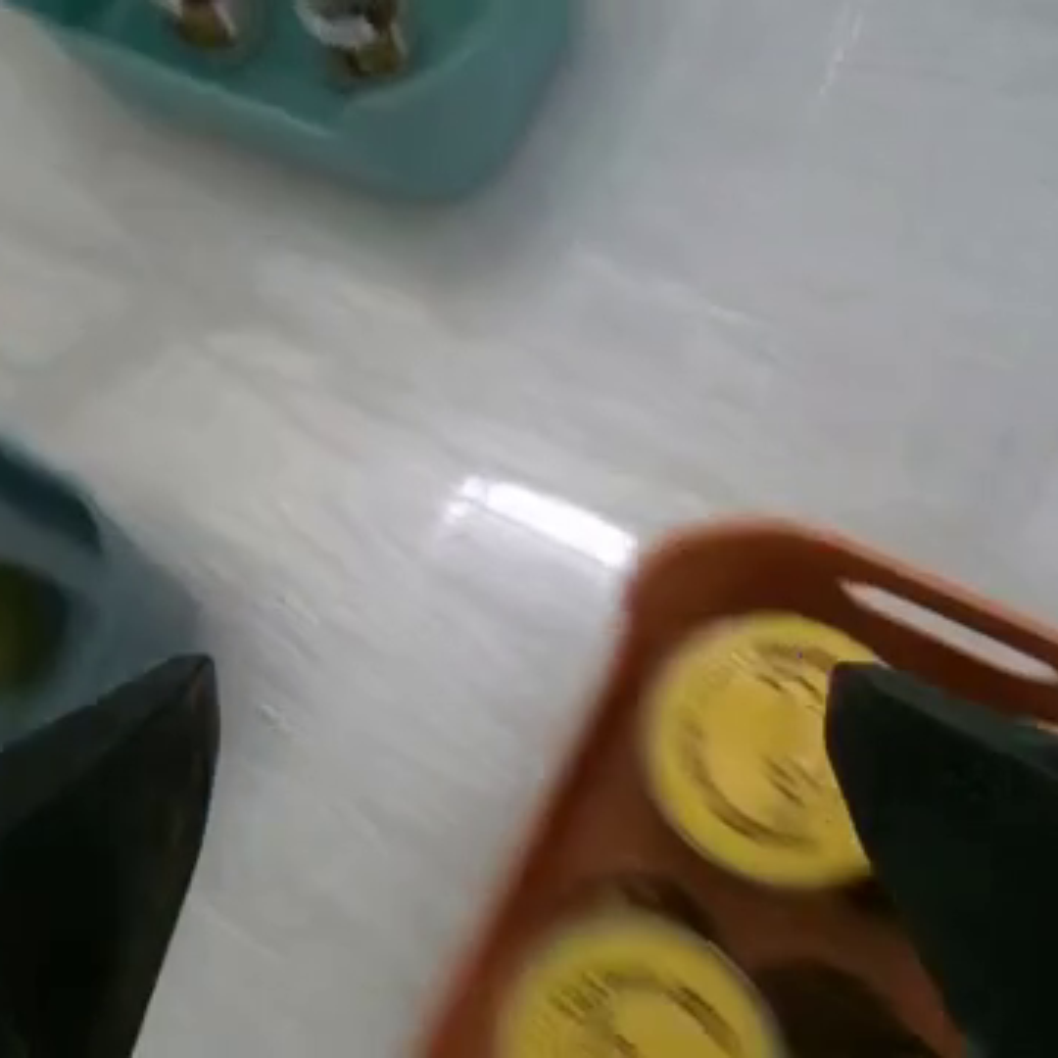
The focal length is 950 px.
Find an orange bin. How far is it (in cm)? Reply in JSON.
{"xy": [742, 568], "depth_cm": 22.8}
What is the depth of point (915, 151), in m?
0.312
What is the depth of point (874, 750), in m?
0.097
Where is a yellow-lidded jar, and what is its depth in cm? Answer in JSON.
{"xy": [742, 783], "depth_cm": 17.6}
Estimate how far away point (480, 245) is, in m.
0.337
